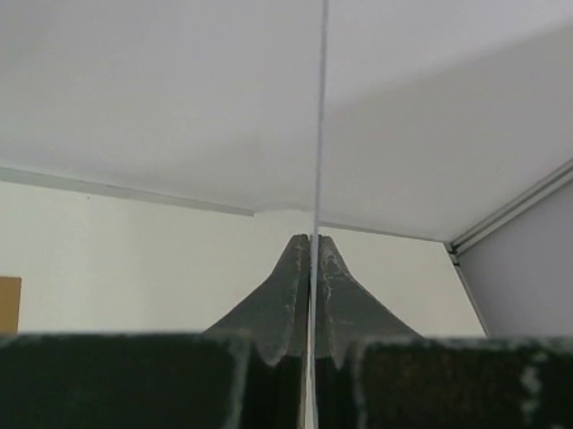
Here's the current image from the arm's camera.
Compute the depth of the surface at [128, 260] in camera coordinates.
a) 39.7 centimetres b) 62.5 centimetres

b

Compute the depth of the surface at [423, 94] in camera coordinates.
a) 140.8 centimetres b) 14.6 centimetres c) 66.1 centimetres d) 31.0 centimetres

c

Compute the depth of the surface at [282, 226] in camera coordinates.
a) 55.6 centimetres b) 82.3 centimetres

b

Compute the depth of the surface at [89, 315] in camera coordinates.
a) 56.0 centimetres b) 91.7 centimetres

a

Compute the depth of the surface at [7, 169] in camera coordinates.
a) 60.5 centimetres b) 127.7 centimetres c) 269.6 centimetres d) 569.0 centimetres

a

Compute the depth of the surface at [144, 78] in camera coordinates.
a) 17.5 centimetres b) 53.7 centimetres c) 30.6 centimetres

b

